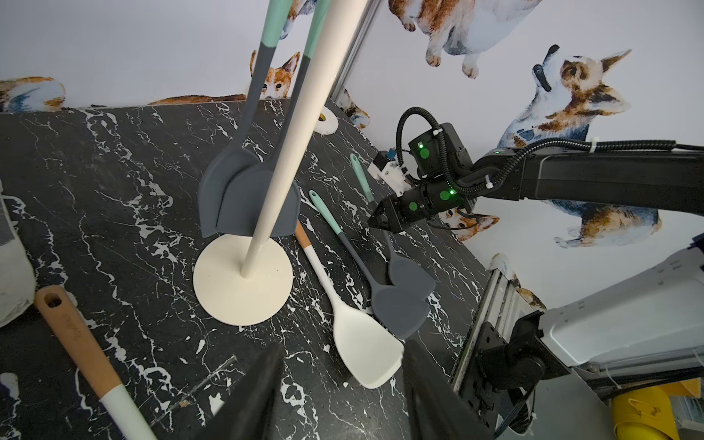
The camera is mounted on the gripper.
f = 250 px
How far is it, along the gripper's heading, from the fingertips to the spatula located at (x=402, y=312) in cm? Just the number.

27.2

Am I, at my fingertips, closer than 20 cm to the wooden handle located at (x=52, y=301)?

nope

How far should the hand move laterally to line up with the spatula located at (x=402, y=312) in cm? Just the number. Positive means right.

+10.8

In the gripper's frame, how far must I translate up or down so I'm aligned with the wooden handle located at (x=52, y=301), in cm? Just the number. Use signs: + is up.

-10.3

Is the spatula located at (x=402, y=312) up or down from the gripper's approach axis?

down

